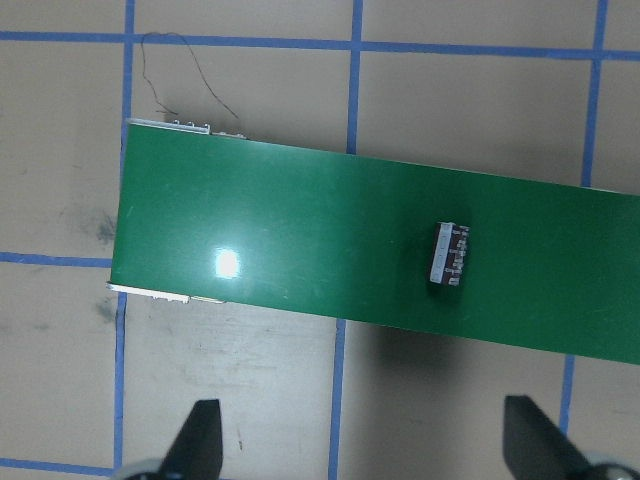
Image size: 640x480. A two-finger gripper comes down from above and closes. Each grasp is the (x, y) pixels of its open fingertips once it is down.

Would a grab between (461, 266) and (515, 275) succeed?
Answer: No

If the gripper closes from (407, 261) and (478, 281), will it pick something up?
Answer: Yes

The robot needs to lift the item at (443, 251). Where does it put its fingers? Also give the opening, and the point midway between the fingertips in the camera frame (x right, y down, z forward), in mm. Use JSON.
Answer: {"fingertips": [[419, 248], [473, 257]], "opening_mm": 49, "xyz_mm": [110, 13, 416]}

